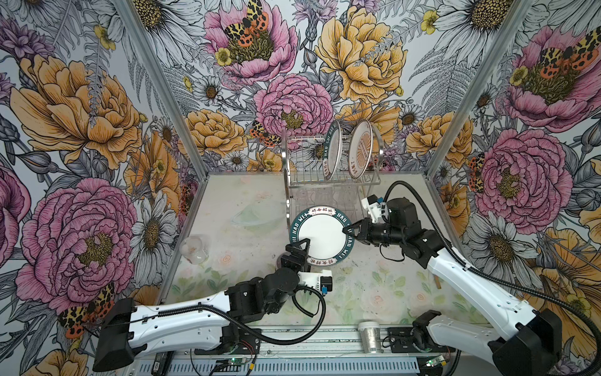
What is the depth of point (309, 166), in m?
1.266
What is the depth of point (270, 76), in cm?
91.8
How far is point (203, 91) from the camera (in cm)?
95.8
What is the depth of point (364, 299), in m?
0.840
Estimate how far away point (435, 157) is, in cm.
119.5
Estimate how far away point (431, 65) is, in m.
0.891
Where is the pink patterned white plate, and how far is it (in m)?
(359, 158), 0.859 m
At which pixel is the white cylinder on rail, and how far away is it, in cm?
(370, 337), 72.3 cm
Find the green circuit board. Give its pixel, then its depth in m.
(234, 361), 0.716 m
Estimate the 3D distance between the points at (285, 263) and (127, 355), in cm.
35.6
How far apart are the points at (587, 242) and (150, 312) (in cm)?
99.5
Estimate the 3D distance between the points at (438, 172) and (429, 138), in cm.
20.2
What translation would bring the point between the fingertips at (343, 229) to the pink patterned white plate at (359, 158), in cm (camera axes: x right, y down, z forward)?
7.1, -24.3, 10.5
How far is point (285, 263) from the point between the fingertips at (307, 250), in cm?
10.4
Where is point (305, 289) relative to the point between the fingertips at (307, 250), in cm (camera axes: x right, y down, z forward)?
-0.6, 7.2, -11.6
